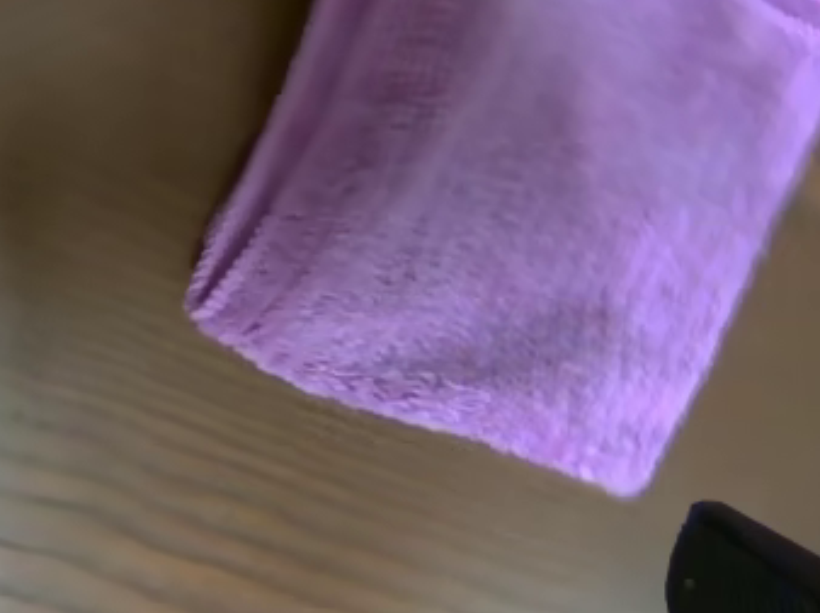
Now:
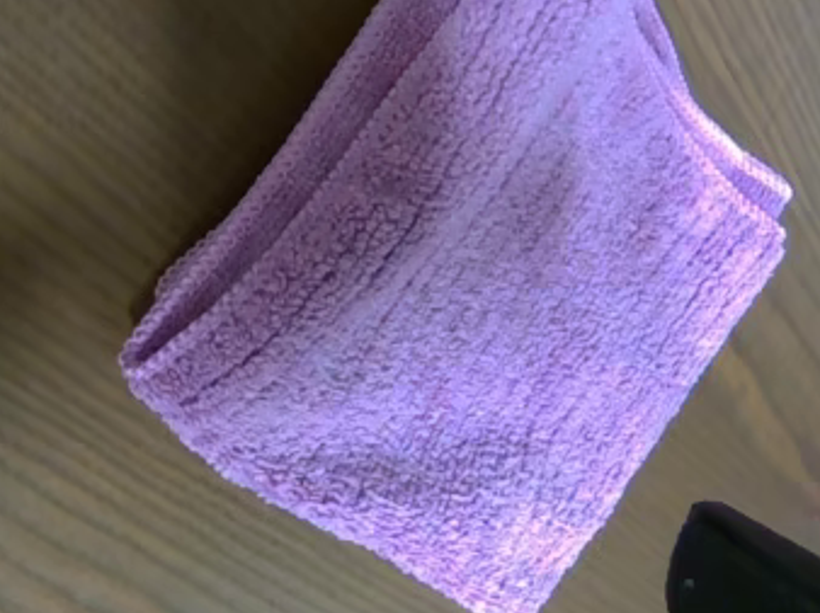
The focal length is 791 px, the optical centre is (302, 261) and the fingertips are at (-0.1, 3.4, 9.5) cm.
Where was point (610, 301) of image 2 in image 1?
[662, 155]
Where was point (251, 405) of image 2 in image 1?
[308, 322]
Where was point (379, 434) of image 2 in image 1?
[447, 328]
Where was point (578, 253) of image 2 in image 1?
[616, 114]
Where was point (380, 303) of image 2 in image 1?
[413, 205]
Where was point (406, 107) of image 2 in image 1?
[390, 17]
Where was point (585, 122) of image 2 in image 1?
out of view
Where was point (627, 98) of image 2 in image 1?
out of view
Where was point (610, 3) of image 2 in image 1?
out of view
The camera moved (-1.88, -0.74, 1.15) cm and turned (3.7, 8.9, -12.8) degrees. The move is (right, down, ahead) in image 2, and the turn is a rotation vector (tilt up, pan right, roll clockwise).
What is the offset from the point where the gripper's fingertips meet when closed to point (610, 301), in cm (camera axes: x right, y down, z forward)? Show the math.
In image 1: (662, 155)
Lens distortion: small
Corrected for the turn = (662, 155) rotated by (-3.7, -8.9, 12.8) degrees = (530, 275)
Parallax in x = 530 - 610 = -80 px
Pixels from centre = 530 - 302 = 228 px
Depth = (focal length * move right - pixels from centre * move ahead) / parallax = (791 * (-1.88) - 228 * 1.15) / (-80) = (-1487.08 - 262.2) / (-80) = -1749.28 / (-80) = 21.9 cm
Right of the camera = (x - centre x) * depth / focal length = (610 - 302) * 21.9 / 791 = 8.5 cm
Down from the camera = (y - centre y) * depth / focal length = (301 - 261) * 21.9 / 791 = 1.1 cm
Offset = (right, down, depth) - fingertips = (8.5, 1.1, 21.9) - (-0.1, 3.4, 9.5) = (8.6, -2.3, 12.4) cm
If I closed now, would that point be between the fingertips? no
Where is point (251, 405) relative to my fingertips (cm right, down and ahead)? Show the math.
In image 1: (308, 322)
Lens distortion: small
Corrected for the turn = (308, 322) rotated by (-3.7, -8.9, 12.8) degrees = (165, 360)
Parallax in x = 165 - 251 = -86 px
Pixels from centre = 165 - 302 = -137 px
Depth = (focal length * move right - pixels from centre * move ahead) / parallax = (791 * (-1.88) - (-137) * 1.15) / (-86) = (-1487.08 - (-157.55)) / (-86) = -1329.53 / (-86) = 15.5 cm
Right of the camera = (x - centre x) * depth / focal length = (251 - 302) * 15.5 / 791 = -1.0 cm
Down from the camera = (y - centre y) * depth / focal length = (405 - 261) * 15.5 / 791 = 2.8 cm
Offset = (right, down, depth) - fingertips = (-1.0, 2.8, 15.5) - (-0.1, 3.4, 9.5) = (-0.9, -0.6, 6.0) cm
If I closed now, would that point be between the fingertips? no
